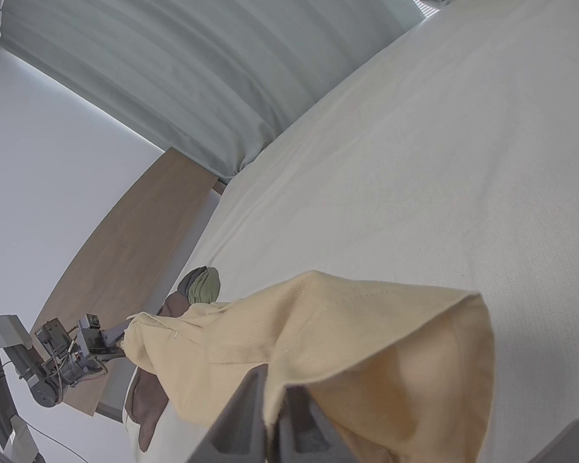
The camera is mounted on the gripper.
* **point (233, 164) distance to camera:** 54.1 inches
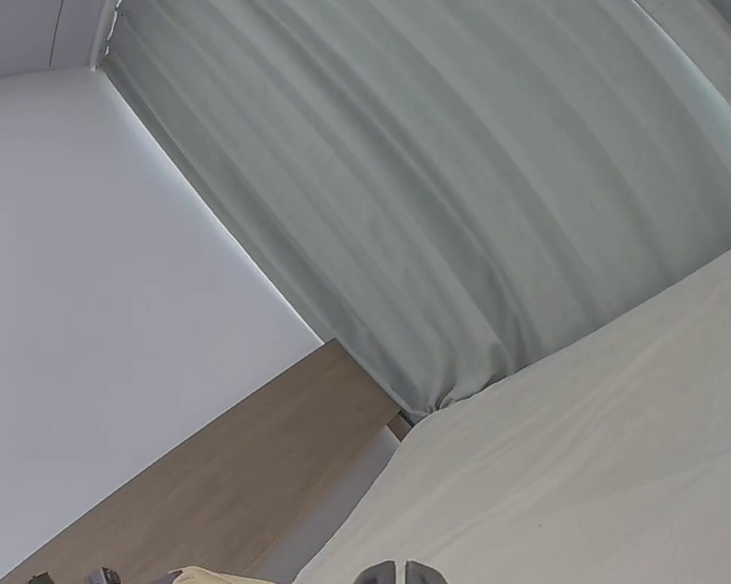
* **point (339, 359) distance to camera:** 59.1 inches
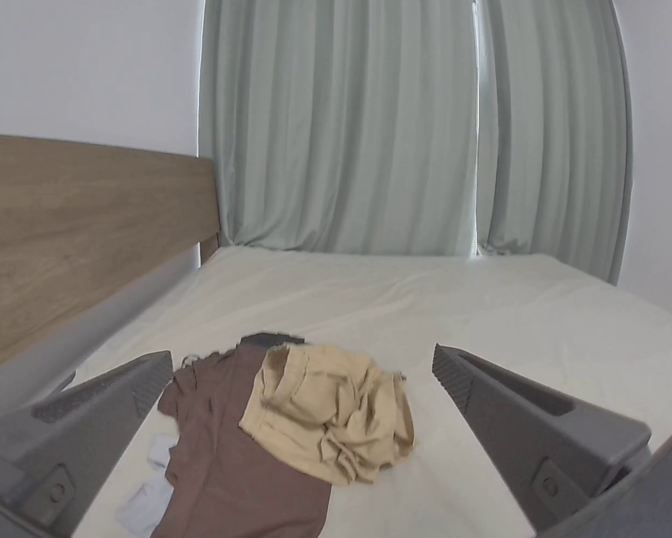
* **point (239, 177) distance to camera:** 52.9 inches
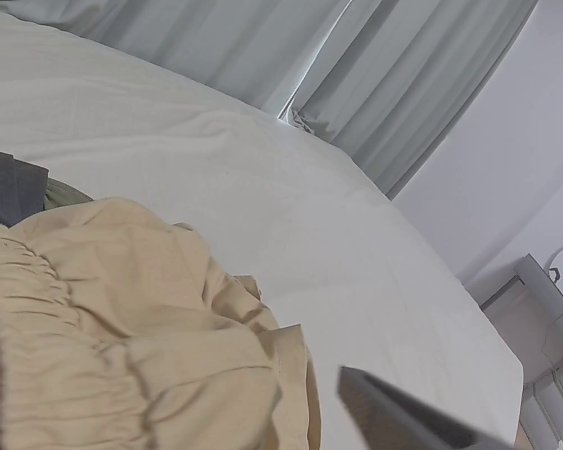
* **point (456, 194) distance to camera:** 82.9 inches
